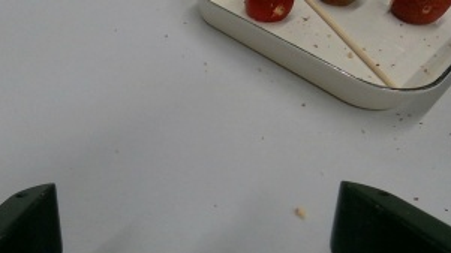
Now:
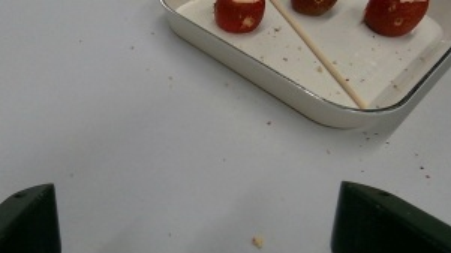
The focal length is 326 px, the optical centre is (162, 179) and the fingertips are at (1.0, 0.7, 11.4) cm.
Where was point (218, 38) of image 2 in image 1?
[251, 23]
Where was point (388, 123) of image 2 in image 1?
[422, 104]
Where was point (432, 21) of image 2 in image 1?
out of view
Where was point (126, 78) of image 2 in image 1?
[162, 64]
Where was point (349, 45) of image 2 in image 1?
[377, 33]
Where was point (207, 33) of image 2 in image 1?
[241, 19]
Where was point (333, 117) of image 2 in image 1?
[367, 98]
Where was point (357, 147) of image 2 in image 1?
[391, 127]
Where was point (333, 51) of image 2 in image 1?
[362, 38]
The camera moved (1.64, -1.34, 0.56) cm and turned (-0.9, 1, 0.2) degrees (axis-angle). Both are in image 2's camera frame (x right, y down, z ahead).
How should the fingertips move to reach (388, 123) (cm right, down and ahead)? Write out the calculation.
Match in image 1: (422, 104)
Lens distortion: small
Without the rotation = (422, 104) rotated by (0.9, -1, -0.2) degrees = (413, 99)
Disparity in x = 413 − 388 = 25 px
Pixels from centre = 413 − 162 = 251 px
Depth = (focal length × move right − pixels from centre × move ahead) ÷ disparity = (326 × 1.64 − 251 × 0.56) ÷ 25 = (534.64 − 140.56) ÷ 25 = 394.08 ÷ 25 = 15.8 cm
Right of the camera ≈ 11.1 cm
Down from the camera ≈ -2.8 cm
From the fingertips = (right, down, depth) − fingertips = (11.1, -2.8, 15.8) − (1.0, 0.7, 11.4) = (10.1, -3.5, 4.4) cm
Is that point where the fingertips would close? no
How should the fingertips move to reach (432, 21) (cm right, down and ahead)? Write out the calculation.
Match in image 1: out of view, so can't triangulate
Depth ≈ 20.8 cm
Right of the camera ≈ 17.4 cm
Down from the camera ≈ -10.2 cm
From the fingertips = (right, down, depth) − fingertips = (17.4, -10.2, 20.8) − (1.0, 0.7, 11.4) = (16.4, -10.9, 9.4) cm
Is that point where the fingertips would close? no
